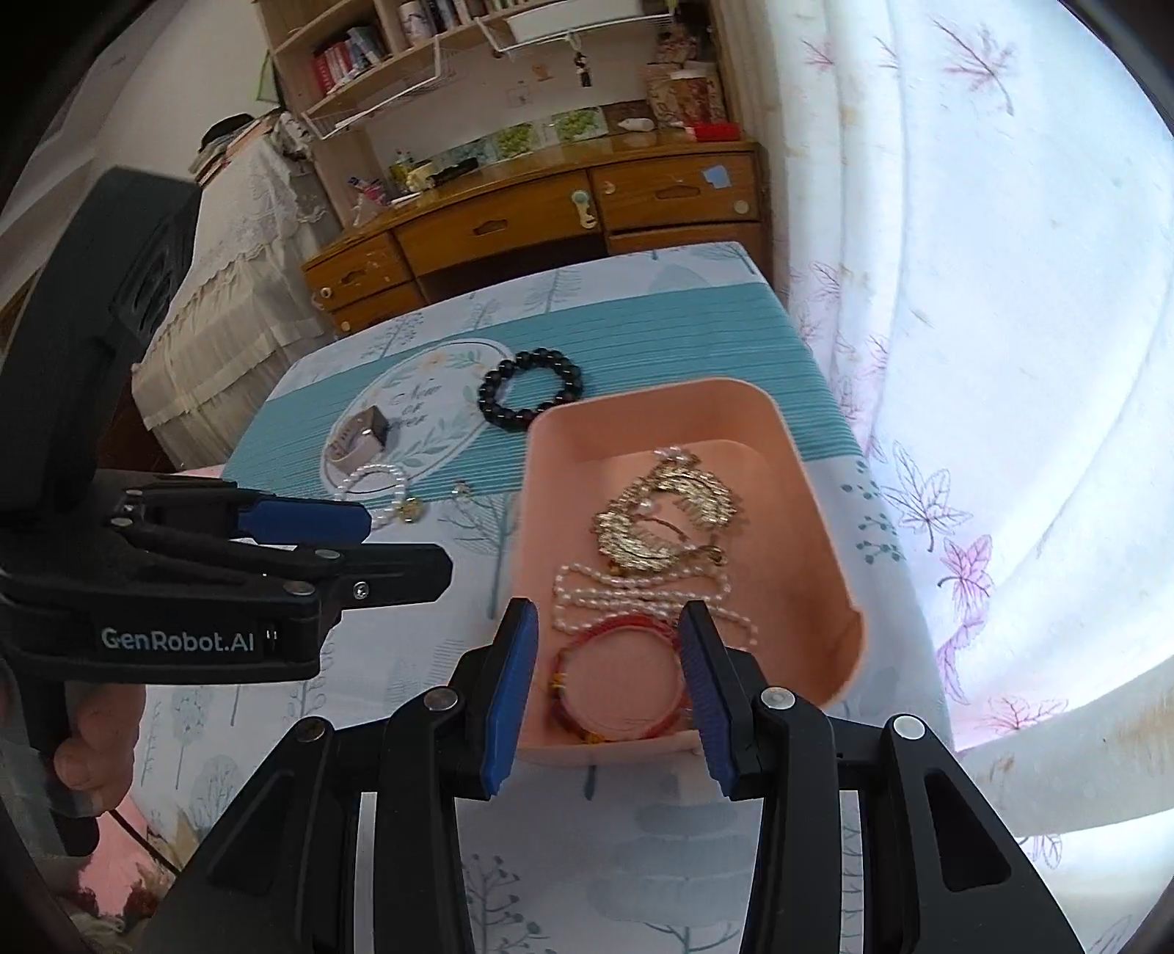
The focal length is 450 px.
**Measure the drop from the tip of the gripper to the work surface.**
75 millimetres.

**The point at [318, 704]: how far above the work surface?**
0 millimetres.

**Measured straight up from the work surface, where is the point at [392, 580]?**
101 millimetres.

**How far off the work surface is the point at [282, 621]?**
141 millimetres.

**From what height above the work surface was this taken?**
197 millimetres.

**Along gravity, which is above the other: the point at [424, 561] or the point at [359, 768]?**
The point at [359, 768].

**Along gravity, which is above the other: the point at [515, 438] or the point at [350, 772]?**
The point at [350, 772].

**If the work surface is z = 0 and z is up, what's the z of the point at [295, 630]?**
138 millimetres.

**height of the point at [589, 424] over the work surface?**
31 millimetres.

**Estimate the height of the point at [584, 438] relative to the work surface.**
21 millimetres.

